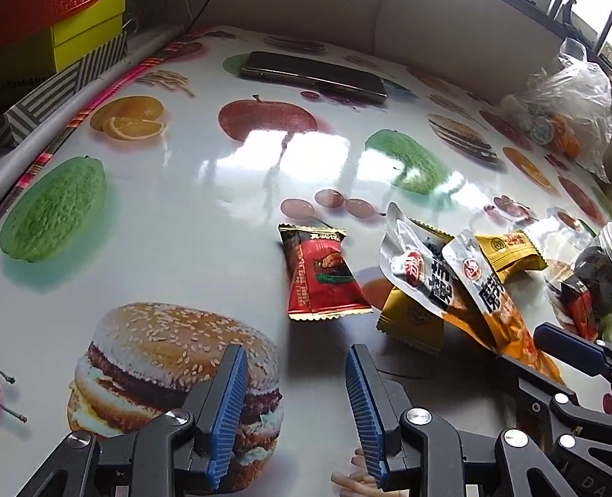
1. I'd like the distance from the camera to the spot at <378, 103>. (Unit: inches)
13.3 inches
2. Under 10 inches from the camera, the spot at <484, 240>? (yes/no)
yes
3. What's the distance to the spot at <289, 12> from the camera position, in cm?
44.5 centimetres
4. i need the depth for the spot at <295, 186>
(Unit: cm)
21.6 centimetres
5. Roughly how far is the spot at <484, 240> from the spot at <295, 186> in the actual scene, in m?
0.127 metres
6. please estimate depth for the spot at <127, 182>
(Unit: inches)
7.4 inches
